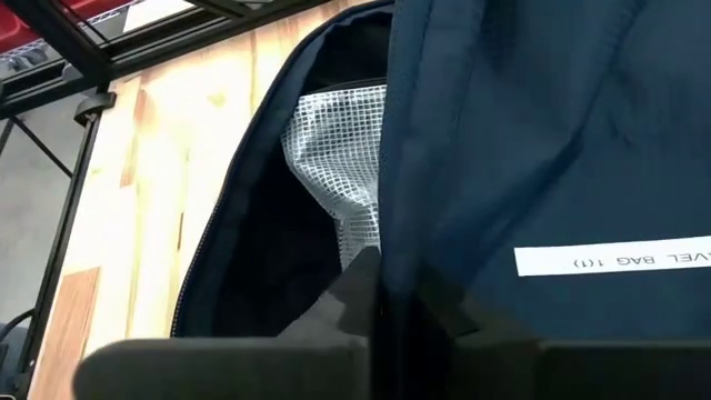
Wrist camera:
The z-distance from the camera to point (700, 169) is 0.16 meters.
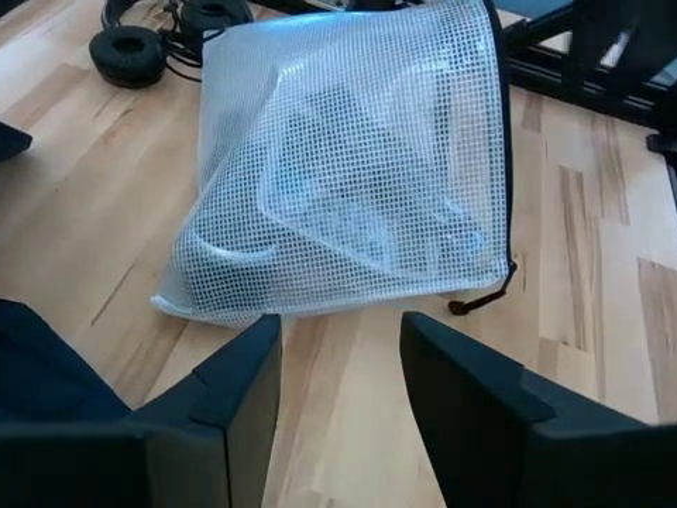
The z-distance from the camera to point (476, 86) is 0.27 meters.
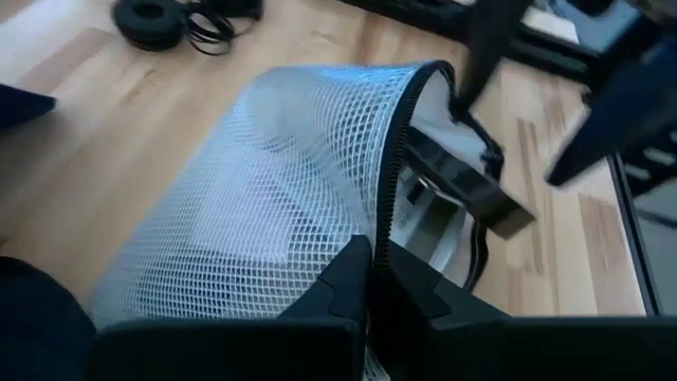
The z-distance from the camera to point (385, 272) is 0.08 meters.
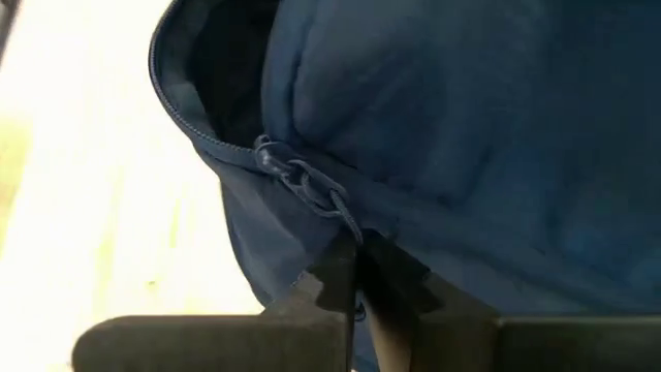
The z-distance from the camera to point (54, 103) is 0.30 meters.
